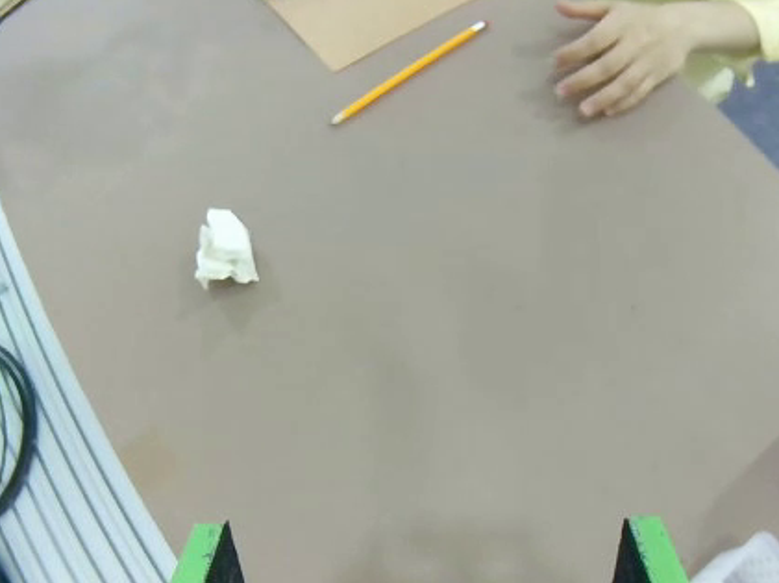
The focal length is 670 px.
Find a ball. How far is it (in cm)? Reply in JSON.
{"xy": [228, 250], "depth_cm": 48.9}
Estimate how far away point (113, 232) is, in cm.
53.4
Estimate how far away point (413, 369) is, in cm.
49.2
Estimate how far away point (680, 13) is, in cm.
54.3
